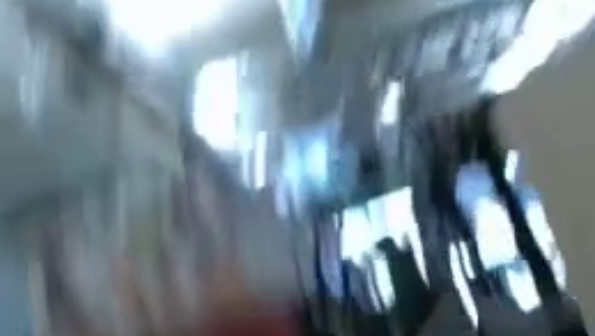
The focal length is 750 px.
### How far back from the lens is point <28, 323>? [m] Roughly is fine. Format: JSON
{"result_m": 2.6}

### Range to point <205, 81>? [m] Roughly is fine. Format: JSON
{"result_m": 3.2}

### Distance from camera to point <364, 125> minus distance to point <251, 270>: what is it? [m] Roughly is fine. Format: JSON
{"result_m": 0.6}

